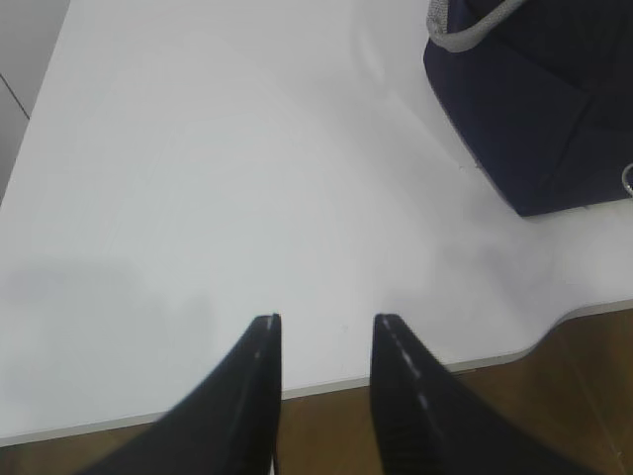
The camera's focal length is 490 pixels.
Does dragging the grey woven handle at x=458, y=42 leftward take it away from the middle of the image?

No

Would turning the camera left swing it toward or away from the grey woven handle at x=458, y=42?

Away from

